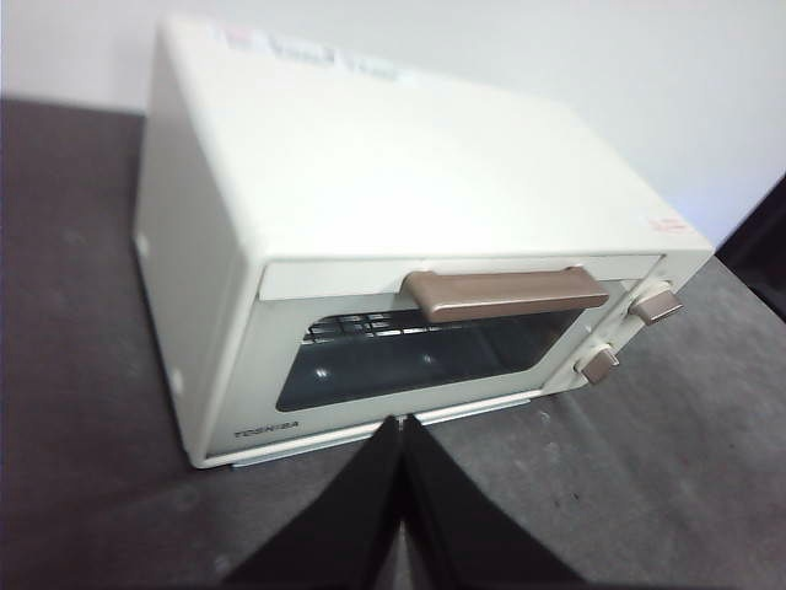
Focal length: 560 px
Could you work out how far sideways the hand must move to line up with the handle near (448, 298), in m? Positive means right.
0.022
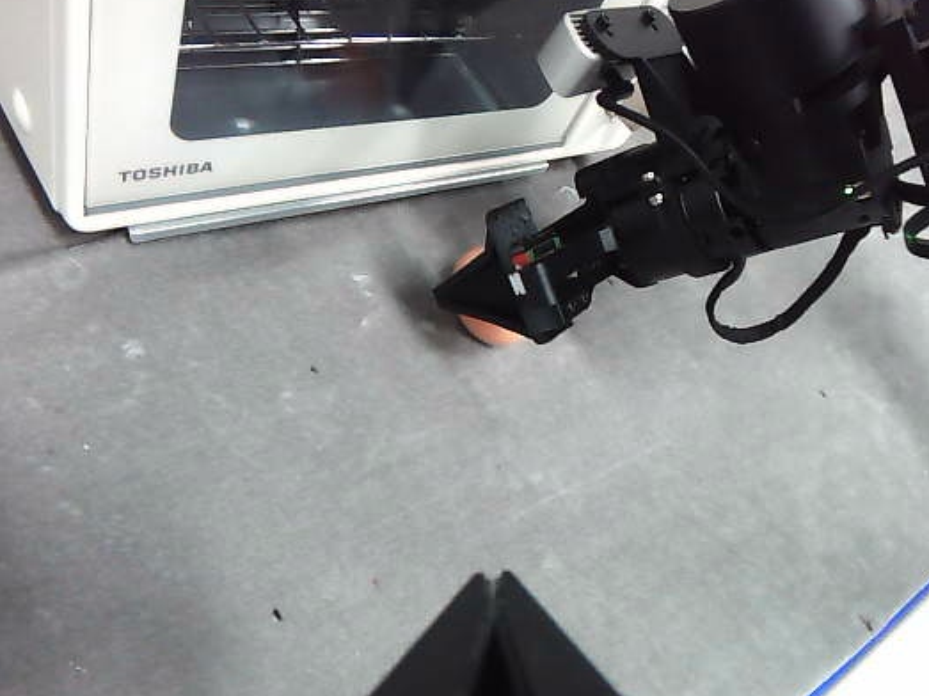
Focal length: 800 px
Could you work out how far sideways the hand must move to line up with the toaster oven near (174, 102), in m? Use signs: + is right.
-0.133
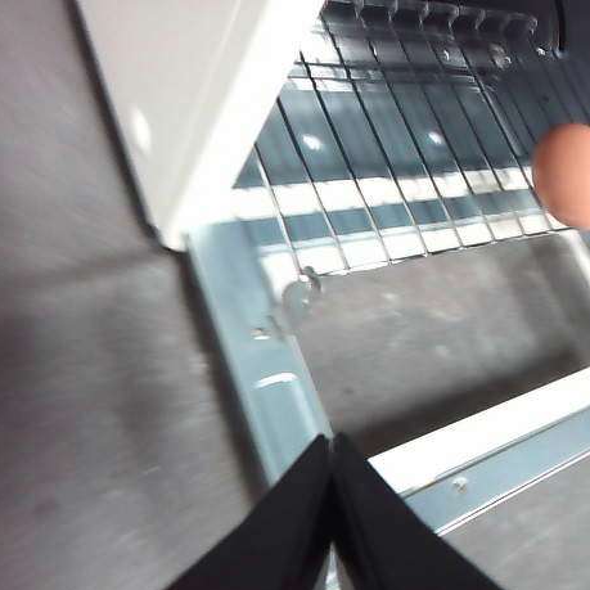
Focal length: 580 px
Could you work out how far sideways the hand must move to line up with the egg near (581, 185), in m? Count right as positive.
0.145
